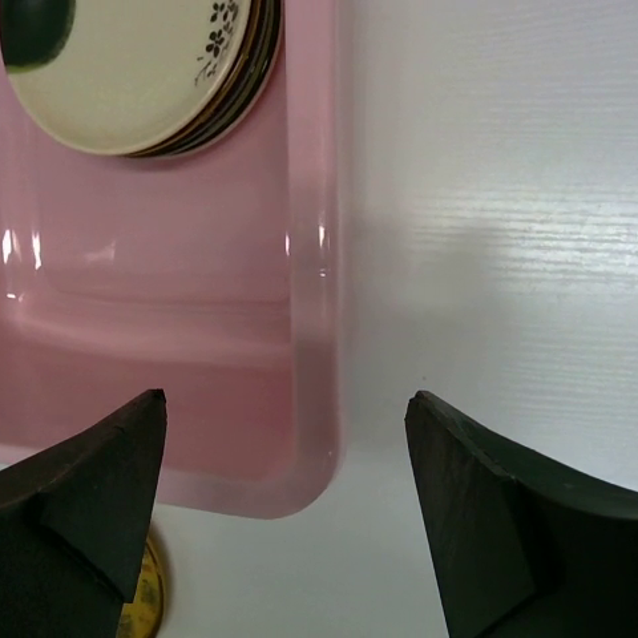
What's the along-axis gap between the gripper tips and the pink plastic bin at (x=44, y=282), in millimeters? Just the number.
188
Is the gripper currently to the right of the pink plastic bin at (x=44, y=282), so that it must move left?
yes
